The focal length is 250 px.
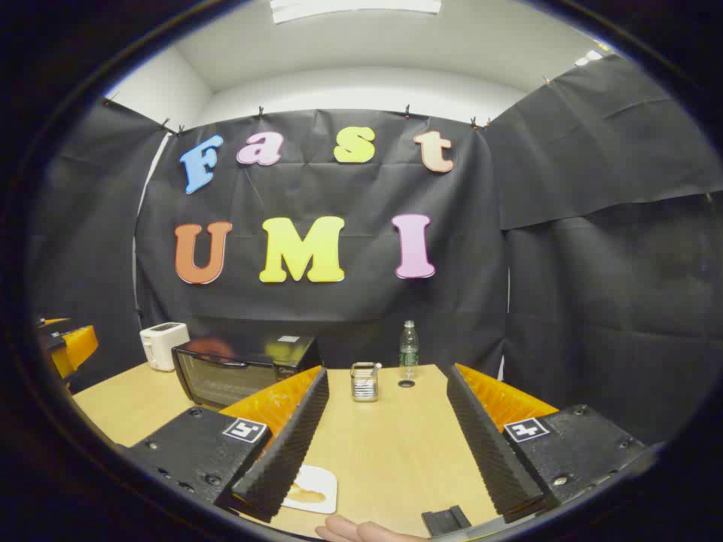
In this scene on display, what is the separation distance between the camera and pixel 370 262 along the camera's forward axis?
3.271 ft

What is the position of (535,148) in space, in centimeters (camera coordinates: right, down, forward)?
(73.8, -62.5, 72.6)

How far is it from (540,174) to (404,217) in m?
0.649

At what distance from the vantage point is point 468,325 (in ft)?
3.136

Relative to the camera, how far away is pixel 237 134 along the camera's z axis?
1.018 meters

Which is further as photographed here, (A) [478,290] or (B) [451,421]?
(A) [478,290]

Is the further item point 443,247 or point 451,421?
point 443,247

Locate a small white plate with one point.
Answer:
(322, 479)

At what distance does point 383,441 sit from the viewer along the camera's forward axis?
16.24 inches

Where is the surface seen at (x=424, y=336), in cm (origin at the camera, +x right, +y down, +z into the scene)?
(26.2, 31.3, 96.3)

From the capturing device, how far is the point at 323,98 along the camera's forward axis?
3.610ft

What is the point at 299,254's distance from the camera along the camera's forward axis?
3.276 ft

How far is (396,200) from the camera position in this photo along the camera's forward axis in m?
1.032

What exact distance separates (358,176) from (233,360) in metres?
0.969

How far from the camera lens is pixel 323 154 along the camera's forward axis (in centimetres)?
104.8

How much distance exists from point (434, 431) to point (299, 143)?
4.602 ft

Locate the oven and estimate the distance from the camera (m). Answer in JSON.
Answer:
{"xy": [242, 369], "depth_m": 0.457}

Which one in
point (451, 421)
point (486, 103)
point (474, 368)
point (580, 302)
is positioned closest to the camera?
point (451, 421)

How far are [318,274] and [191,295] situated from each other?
0.659 metres
